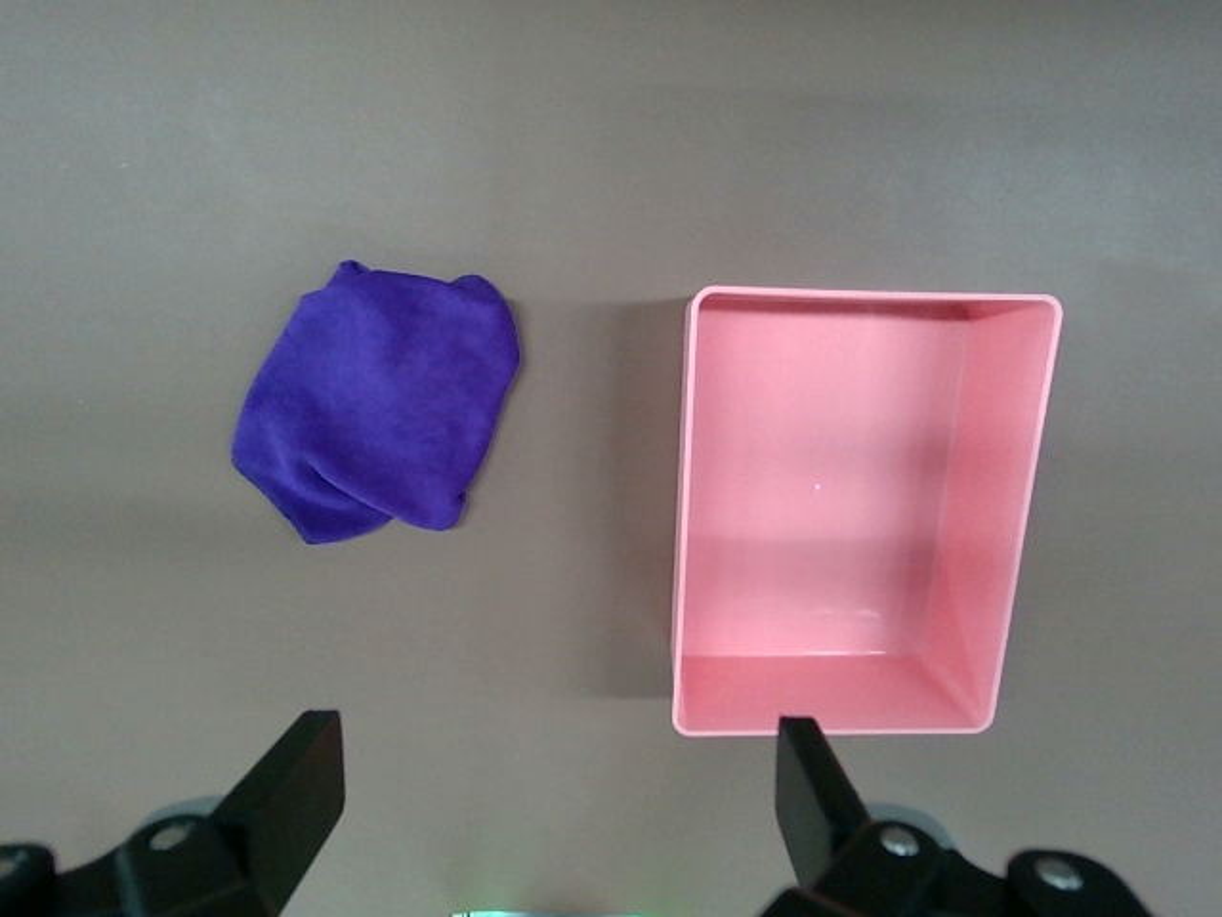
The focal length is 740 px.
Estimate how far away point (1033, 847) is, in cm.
68.9
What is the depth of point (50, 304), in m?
0.540
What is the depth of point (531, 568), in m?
0.604
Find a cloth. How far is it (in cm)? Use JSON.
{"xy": [367, 421], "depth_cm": 55.7}
